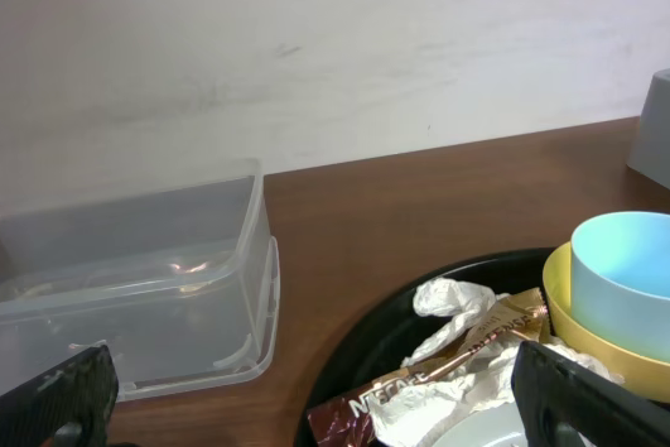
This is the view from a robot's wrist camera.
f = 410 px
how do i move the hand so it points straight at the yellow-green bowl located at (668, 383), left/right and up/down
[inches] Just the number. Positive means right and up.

[7, -4]

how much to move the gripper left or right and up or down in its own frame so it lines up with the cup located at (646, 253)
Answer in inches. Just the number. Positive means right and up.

[8, -2]

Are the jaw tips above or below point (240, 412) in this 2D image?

above

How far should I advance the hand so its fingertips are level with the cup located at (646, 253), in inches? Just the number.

6

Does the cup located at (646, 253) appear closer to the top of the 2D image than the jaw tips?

yes

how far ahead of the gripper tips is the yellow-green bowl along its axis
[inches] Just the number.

3

